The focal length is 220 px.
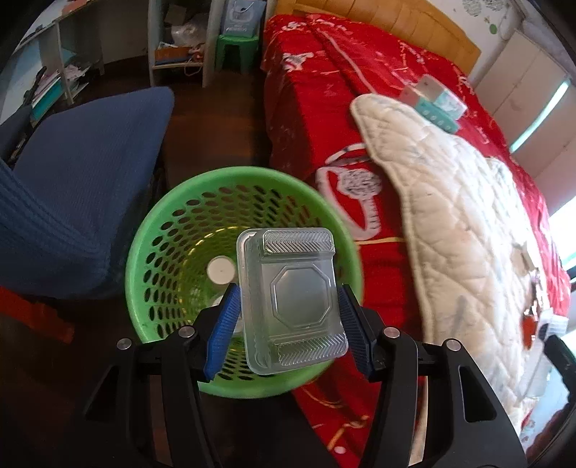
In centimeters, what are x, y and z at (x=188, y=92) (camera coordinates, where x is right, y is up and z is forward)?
(-59.4, 82.4, 101.6)

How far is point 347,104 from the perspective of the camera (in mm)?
402

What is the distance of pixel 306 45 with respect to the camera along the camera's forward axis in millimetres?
614

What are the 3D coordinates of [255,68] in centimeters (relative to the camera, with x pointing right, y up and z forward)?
(-24.0, 115.2, 123.7)

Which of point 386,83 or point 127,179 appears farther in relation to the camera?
point 386,83

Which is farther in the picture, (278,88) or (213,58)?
(213,58)

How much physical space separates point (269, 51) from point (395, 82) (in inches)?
26.10

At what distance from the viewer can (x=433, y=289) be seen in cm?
19.8

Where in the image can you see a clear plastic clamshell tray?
[293, 300]

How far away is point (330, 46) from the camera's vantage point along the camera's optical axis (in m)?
0.56

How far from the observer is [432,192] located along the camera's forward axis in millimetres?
235

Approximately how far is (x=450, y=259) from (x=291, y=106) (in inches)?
18.02

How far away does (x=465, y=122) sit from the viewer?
63.5cm

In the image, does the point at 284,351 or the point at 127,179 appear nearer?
the point at 284,351

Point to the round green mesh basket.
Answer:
[151, 230]

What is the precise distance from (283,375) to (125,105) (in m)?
0.53

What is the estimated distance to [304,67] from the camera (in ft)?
1.70

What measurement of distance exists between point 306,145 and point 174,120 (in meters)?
0.89

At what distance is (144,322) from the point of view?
190 millimetres
